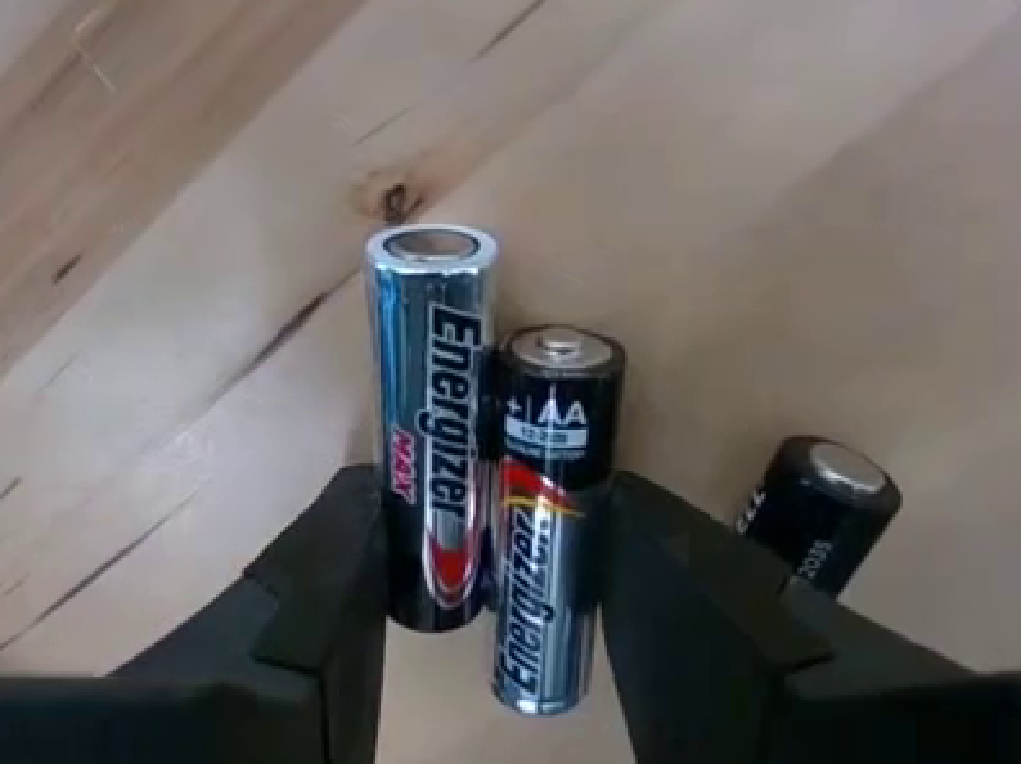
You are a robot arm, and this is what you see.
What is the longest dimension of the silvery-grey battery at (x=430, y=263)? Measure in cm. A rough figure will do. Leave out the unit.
4

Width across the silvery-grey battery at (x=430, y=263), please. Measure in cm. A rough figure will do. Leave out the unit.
1

